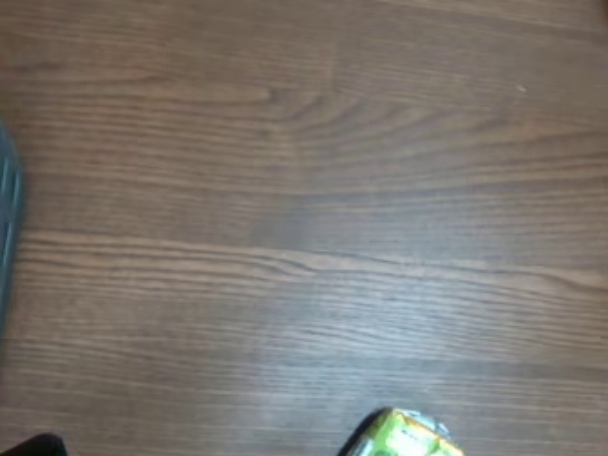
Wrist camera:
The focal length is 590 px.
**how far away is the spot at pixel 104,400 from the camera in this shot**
379 mm

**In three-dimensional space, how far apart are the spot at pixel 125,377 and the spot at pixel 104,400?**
19 mm

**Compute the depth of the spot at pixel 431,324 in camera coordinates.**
404 mm

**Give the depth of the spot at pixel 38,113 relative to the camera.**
428 mm

